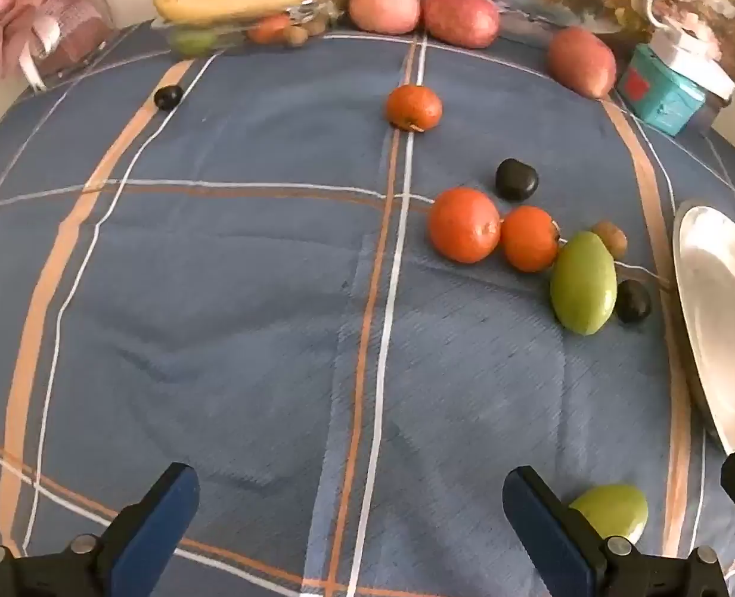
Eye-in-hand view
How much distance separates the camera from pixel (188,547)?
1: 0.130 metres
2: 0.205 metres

1

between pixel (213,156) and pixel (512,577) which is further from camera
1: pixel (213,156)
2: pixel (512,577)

1

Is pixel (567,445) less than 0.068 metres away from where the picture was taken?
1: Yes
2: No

2

